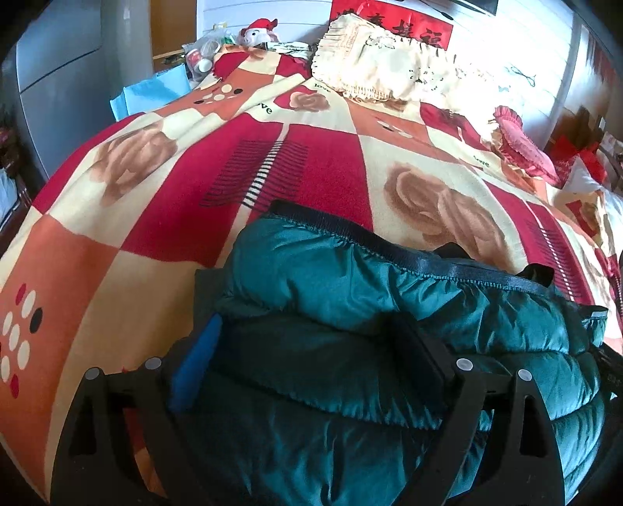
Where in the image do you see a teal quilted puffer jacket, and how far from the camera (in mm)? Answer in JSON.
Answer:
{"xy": [350, 296], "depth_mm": 113}

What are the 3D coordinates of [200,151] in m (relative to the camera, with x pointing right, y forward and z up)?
(-0.152, 0.293, 0.145)

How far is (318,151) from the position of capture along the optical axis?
12.59 inches

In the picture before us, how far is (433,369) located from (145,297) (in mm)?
204

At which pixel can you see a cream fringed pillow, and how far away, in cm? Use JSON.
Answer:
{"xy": [381, 65], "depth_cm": 57.6}

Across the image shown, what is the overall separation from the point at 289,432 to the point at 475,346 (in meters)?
0.10

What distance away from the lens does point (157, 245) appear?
0.20 metres

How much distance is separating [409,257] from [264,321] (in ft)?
0.26

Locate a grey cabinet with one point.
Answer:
[58,78]

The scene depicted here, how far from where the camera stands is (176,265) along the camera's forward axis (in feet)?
0.61

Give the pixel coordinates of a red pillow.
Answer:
(522, 143)

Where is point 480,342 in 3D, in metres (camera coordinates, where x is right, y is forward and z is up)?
(0.097, 0.102, -0.049)

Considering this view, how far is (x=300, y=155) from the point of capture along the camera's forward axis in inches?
12.05

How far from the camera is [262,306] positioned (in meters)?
0.12

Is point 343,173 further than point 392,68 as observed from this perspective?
No

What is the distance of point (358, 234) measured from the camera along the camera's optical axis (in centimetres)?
11.9

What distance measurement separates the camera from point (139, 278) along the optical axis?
0.578 ft

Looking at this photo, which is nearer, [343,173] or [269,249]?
[269,249]

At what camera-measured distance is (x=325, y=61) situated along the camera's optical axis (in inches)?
22.11

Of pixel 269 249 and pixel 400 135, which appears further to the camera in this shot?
pixel 400 135

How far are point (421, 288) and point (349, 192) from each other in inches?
7.12
